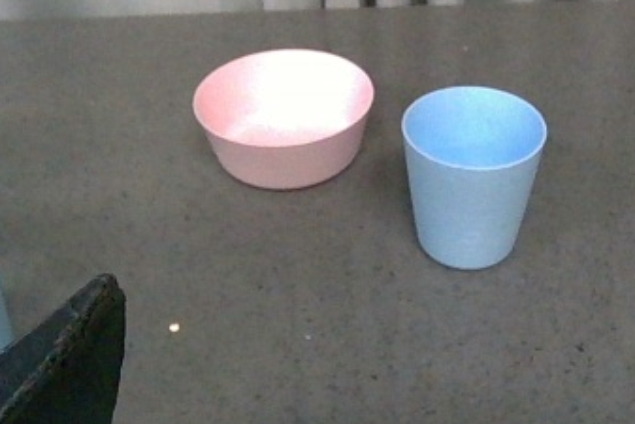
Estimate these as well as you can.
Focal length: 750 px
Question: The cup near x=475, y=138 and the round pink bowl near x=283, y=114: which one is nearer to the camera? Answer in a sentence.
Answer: Of the cup near x=475, y=138 and the round pink bowl near x=283, y=114, the one in front from the camera's view is the cup.

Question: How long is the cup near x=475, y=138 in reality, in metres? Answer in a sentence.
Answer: Taking its longest dimension, the cup near x=475, y=138 measures about 0.104 m.

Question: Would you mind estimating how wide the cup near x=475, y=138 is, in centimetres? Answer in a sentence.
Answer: To grasp the cup near x=475, y=138, the gripper must open about 6.6 cm.

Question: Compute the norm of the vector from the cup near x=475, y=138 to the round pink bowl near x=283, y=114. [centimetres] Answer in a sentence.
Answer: The real-world distance between the cup near x=475, y=138 and the round pink bowl near x=283, y=114 is approximately 17.1 cm.

